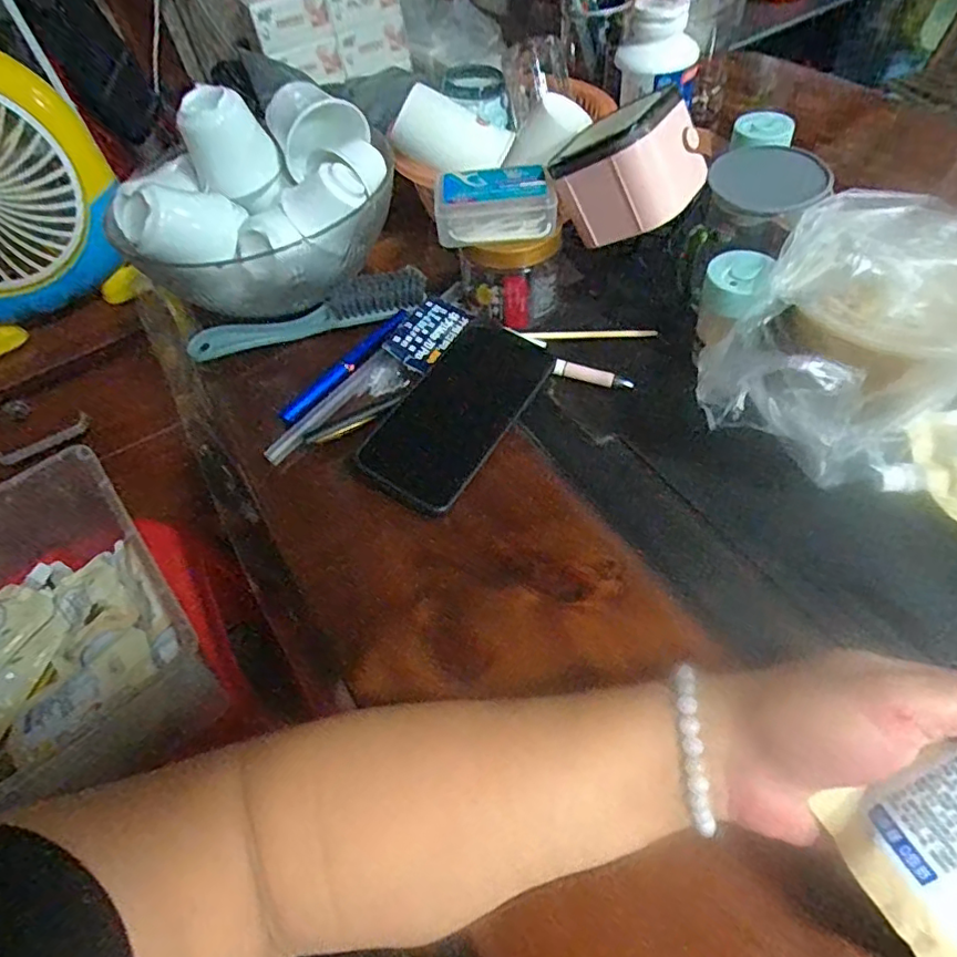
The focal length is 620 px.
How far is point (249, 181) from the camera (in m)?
0.42
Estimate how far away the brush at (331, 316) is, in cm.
50.8
